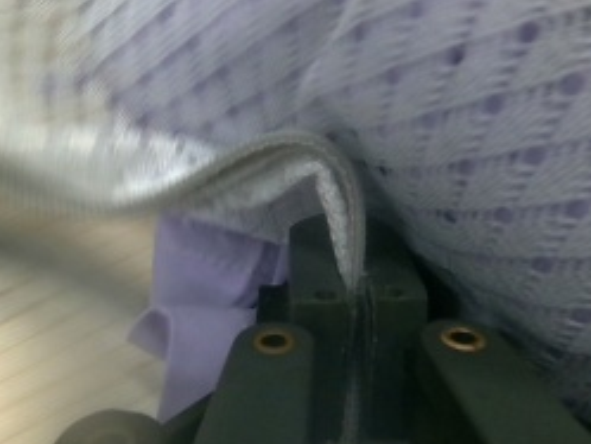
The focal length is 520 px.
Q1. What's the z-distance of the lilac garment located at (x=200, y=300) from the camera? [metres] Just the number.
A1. 0.121

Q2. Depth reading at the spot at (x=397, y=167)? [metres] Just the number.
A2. 0.081

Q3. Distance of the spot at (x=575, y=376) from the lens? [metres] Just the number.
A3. 0.074

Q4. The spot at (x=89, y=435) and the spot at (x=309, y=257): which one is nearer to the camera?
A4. spot at (x=89, y=435)

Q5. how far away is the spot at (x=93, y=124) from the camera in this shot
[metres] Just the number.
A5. 0.126

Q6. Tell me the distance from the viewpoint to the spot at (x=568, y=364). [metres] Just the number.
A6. 0.074

